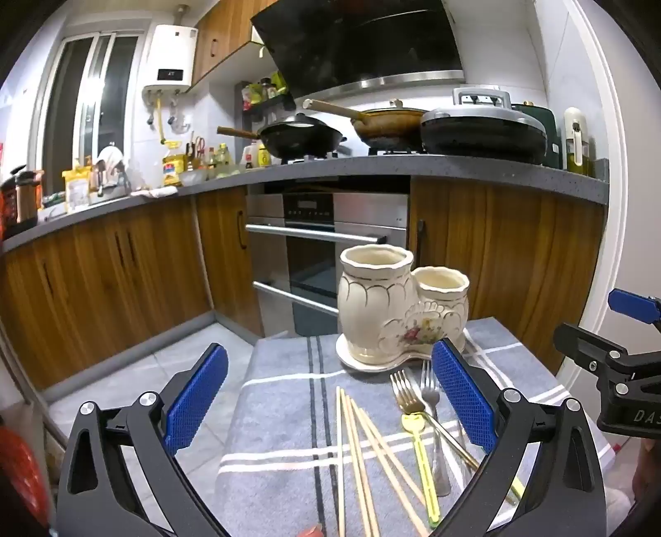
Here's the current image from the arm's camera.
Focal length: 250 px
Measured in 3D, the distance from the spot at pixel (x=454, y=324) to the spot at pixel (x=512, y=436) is 25.5 cm.
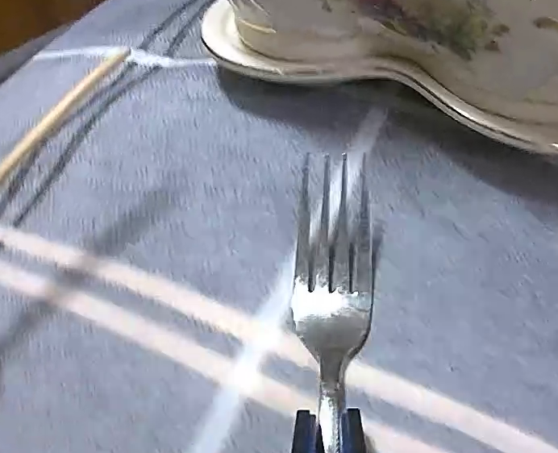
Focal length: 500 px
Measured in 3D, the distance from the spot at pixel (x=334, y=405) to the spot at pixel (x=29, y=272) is 11.9 cm.
